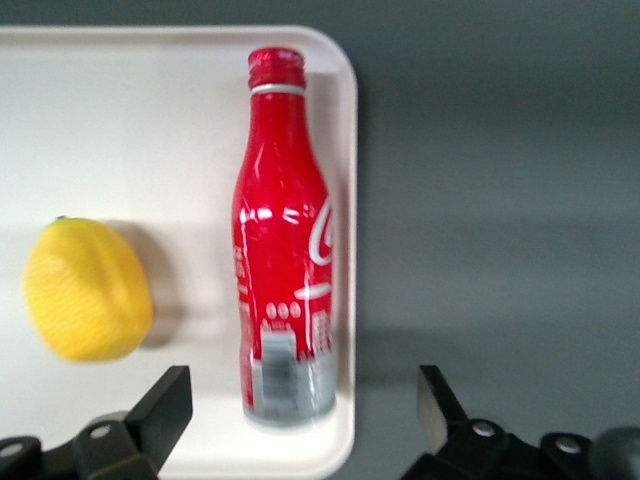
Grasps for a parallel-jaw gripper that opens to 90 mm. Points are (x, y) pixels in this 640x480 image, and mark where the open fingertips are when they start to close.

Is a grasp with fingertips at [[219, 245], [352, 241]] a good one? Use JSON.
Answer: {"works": true}

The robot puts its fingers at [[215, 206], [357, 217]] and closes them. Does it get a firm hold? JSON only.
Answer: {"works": true}

